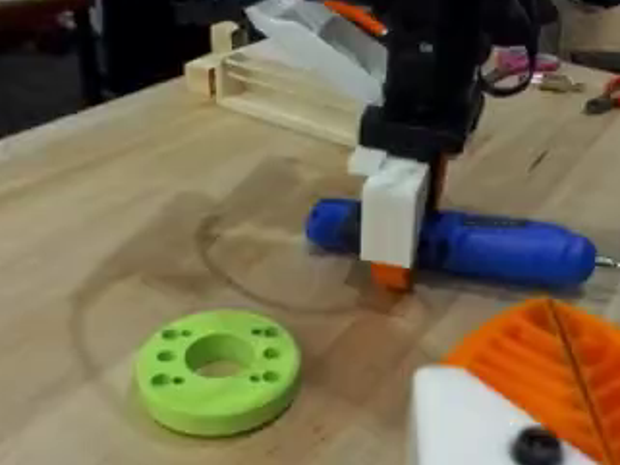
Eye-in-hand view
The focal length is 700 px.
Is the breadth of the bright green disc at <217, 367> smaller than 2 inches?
Nope

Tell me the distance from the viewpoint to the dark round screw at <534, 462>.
That's 11.1 centimetres.

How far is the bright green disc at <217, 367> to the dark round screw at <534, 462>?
Roughly 31.9 centimetres in a straight line.

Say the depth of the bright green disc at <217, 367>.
Estimated at 40.6 centimetres.

